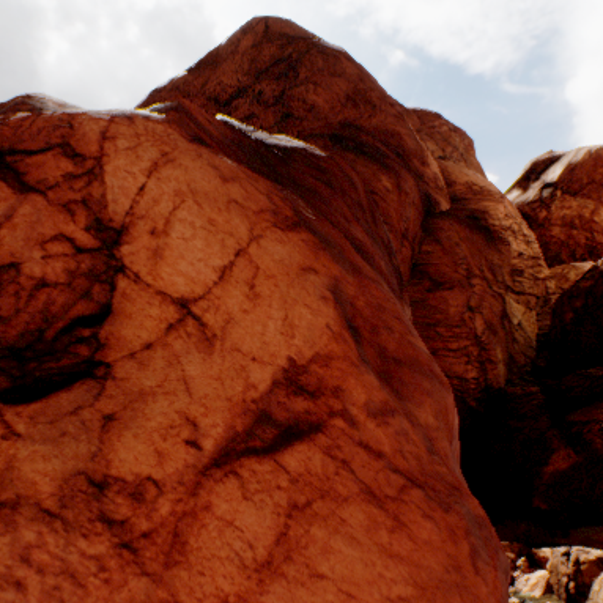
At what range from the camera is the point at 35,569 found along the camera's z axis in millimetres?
4630

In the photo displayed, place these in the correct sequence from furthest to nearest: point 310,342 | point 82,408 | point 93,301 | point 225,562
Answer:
point 310,342
point 93,301
point 82,408
point 225,562

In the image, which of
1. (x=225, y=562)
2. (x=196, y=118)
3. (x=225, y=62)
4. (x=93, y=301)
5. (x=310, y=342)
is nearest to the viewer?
(x=225, y=562)

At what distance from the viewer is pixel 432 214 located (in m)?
26.1

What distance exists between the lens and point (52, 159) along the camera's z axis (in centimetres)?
860

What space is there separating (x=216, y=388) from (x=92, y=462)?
214 cm

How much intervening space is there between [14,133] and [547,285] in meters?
28.4

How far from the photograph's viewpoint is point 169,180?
29.3 feet

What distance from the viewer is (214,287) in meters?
8.21

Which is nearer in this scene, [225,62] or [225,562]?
[225,562]

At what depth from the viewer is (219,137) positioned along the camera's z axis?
1165 cm

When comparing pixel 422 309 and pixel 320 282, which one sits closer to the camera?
pixel 320 282

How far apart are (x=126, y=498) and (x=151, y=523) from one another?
0.42 meters

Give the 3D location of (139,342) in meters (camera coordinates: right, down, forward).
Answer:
(-2.46, 0.62, 7.39)

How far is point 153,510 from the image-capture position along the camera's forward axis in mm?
5526

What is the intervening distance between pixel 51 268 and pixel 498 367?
21.1 m

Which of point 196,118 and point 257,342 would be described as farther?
point 196,118

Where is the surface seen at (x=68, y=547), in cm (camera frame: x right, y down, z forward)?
(-248, 261, 489)

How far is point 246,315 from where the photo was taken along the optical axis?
817 cm

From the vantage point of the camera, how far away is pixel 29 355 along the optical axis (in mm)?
6907

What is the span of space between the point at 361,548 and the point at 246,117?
24466 millimetres

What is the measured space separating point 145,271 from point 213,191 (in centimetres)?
217

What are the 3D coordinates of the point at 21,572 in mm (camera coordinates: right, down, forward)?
(-2831, 2722, 4560)
